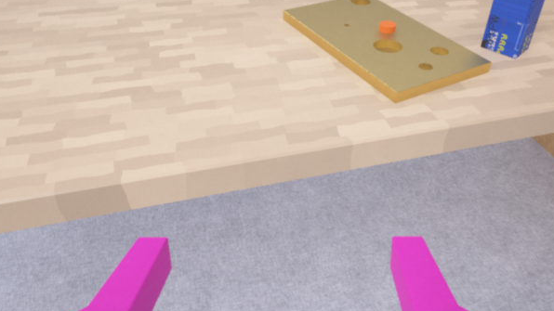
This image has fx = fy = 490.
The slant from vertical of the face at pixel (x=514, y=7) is 0°.
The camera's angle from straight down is 51°.
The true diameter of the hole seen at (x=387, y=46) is 1 in.
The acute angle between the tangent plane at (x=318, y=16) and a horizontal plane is 0°.
